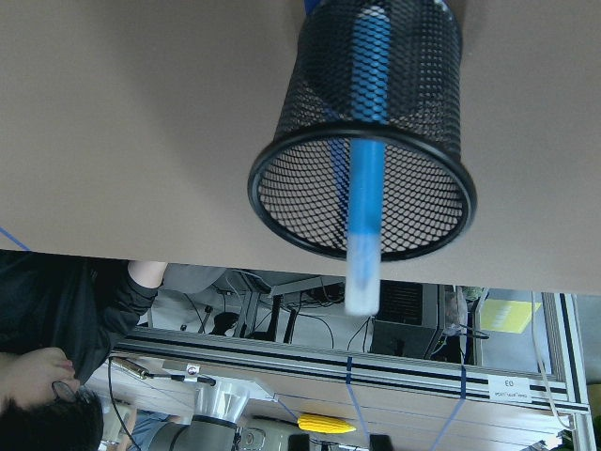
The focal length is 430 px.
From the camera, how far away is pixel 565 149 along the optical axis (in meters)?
0.260

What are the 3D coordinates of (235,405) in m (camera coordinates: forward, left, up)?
(1.156, 0.175, -0.484)

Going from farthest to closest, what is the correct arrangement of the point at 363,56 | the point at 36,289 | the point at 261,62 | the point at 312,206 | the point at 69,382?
the point at 36,289 → the point at 69,382 → the point at 261,62 → the point at 312,206 → the point at 363,56

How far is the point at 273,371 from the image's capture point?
1044mm

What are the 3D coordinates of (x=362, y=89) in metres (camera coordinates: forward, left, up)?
(0.163, -0.023, 0.050)

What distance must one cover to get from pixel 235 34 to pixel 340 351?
91.5 centimetres

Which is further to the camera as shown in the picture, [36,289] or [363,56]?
[36,289]

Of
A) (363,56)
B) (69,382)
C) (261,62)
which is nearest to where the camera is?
(363,56)

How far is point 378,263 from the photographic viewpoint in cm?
18.9

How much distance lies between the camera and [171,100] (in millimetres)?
283

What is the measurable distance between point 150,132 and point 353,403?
1.045m

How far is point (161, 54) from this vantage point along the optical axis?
0.830 feet

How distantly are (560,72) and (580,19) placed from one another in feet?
0.096

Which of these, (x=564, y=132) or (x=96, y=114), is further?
(x=96, y=114)

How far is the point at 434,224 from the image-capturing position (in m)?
0.197

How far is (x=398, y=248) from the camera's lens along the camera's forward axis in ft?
0.691

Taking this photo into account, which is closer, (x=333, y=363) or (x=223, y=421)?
(x=333, y=363)

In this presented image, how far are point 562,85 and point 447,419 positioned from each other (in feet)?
3.645

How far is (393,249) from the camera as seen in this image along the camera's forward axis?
212mm

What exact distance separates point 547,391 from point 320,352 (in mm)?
492

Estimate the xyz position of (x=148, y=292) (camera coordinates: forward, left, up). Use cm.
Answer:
(101.7, 35.7, -16.1)

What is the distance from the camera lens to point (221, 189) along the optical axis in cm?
36.1

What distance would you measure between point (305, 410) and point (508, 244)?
1.215 metres
